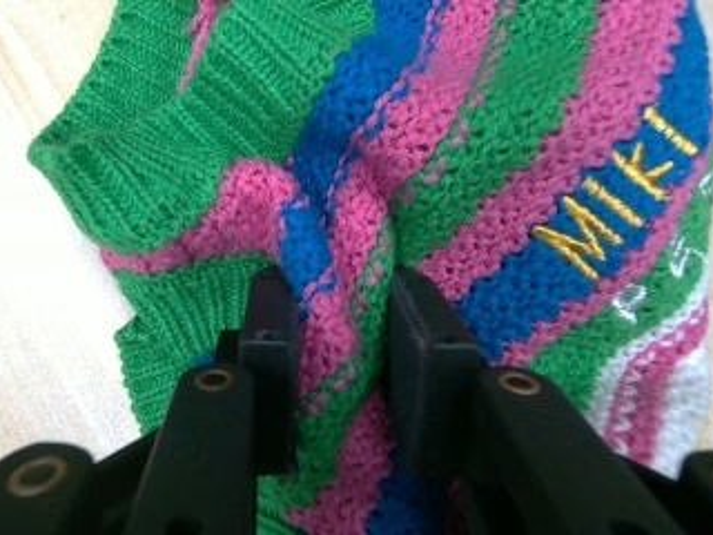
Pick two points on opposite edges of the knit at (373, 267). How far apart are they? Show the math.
Physical span ≈ 10.7 cm
Endpoints: (110, 267), (705, 267)
Span in the image = 705 − 110 = 595 px
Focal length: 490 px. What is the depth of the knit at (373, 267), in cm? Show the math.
Depth = focal length × physical span / span in the image = 490 × 10.7 / 595 = 8.8 cm
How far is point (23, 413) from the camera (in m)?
0.118
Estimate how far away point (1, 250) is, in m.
0.121
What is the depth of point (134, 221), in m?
0.088
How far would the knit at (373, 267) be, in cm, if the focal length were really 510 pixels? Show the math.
Depth = focal length × physical span / span in the image = 510 × 10.7 / 595 = 9.2 cm
